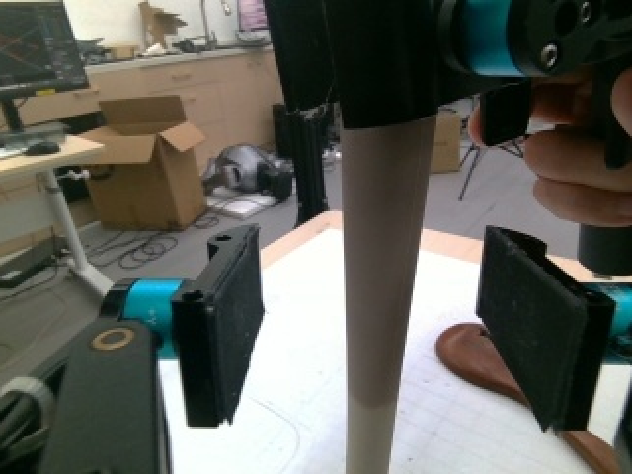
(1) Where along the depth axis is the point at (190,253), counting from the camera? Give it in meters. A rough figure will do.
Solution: 2.10 meters
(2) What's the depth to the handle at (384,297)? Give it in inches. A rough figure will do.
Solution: 4 inches
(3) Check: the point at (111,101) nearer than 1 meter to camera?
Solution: no
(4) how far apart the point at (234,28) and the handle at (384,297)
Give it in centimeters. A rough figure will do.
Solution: 390 centimeters
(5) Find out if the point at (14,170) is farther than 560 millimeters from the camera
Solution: yes
